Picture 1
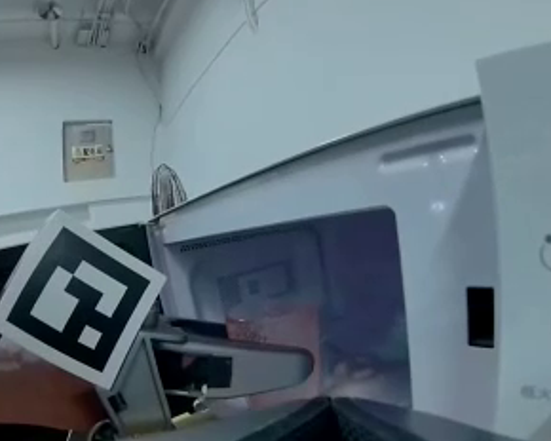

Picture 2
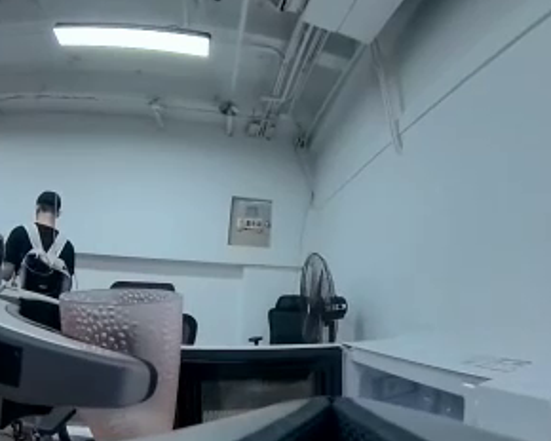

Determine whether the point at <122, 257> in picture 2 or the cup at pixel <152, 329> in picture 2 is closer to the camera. cup at pixel <152, 329> in picture 2
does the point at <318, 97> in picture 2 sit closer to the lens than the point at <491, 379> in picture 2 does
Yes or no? no
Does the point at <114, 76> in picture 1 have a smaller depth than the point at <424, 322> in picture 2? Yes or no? no
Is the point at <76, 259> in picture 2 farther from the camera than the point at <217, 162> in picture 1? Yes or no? yes
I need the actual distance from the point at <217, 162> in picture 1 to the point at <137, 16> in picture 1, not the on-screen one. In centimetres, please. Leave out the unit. 184.1
